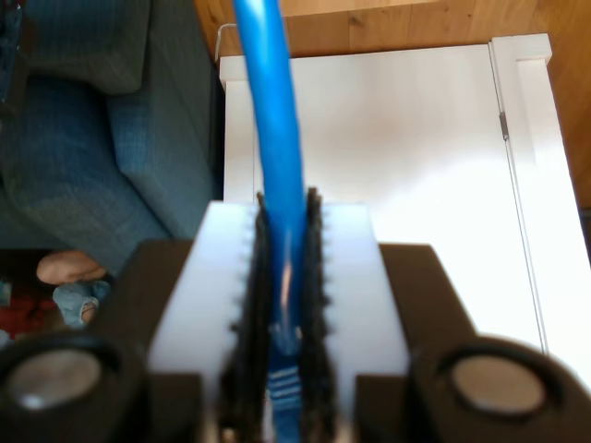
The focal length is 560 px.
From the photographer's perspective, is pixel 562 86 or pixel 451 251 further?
pixel 562 86

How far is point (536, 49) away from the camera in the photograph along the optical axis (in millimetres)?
1950

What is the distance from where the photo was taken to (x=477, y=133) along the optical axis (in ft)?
5.98

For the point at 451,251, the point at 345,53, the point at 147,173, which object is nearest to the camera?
the point at 147,173

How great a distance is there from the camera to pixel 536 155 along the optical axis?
5.849 feet

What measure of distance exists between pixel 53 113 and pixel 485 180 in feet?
4.13

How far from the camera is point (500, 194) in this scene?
5.688ft

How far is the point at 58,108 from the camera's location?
101.3 cm

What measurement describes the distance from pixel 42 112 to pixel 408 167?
111.8cm

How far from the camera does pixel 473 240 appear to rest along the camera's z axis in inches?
66.17

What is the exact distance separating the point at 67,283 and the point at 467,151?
1.69 metres

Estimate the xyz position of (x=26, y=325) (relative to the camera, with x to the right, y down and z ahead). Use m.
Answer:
(-1.645, 0.632, 3.382)

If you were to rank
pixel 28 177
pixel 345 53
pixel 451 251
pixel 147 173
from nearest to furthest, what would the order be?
1. pixel 28 177
2. pixel 147 173
3. pixel 451 251
4. pixel 345 53

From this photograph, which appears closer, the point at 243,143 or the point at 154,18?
the point at 154,18

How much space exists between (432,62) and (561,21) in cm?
45.1

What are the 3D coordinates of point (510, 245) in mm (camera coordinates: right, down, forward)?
(614, 76, 1670)

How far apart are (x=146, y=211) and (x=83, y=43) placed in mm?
360

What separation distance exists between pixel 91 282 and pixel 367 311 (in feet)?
8.24

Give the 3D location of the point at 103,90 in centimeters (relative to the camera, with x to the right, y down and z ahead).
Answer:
(-38.7, -25.1, 110.6)

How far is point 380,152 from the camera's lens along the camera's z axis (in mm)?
1808

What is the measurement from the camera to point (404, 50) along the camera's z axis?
1.98 metres

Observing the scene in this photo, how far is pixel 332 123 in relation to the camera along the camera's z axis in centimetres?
186.1

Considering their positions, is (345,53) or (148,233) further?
(345,53)
